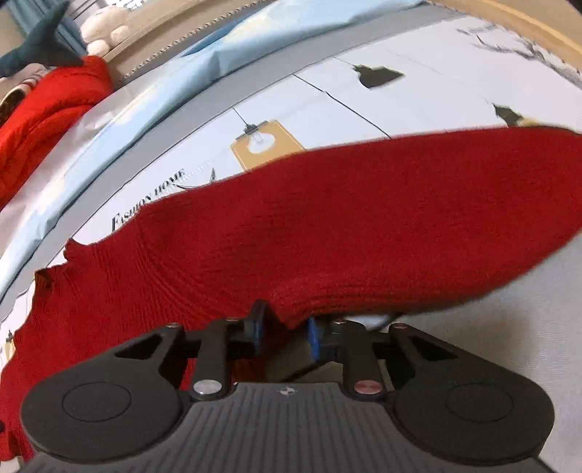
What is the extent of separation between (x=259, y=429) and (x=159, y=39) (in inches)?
46.53

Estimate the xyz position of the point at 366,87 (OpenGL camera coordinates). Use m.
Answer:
(0.093, 0.187, -0.280)

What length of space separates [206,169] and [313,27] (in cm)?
36.7

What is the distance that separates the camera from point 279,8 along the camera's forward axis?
445 mm

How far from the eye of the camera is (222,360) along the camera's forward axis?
6.8 cm

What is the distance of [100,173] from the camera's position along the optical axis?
0.414 metres

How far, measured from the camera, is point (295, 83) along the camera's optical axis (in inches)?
12.88

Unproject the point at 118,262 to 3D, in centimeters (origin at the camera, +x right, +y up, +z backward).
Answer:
(-16.7, -1.9, -23.0)

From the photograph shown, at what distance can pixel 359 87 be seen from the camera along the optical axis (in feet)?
0.927

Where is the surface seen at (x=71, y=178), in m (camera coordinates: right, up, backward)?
(-0.469, 0.140, -0.438)

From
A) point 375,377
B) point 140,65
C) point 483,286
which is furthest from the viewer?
point 140,65

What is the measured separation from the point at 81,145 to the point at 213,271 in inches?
23.61

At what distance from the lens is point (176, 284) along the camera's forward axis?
0.581 feet

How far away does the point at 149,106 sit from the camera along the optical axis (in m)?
0.429

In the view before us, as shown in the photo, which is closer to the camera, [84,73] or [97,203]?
[97,203]

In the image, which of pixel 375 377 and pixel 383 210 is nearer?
pixel 375 377

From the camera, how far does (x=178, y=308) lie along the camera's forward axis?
0.548 feet

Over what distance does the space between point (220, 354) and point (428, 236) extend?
12.5 centimetres

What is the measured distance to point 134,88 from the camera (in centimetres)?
49.2

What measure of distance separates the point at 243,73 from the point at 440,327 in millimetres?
461

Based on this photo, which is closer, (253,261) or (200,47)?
(253,261)

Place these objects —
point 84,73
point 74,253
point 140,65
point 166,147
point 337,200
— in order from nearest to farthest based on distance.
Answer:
1. point 337,200
2. point 74,253
3. point 166,147
4. point 84,73
5. point 140,65

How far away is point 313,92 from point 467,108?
18.6cm
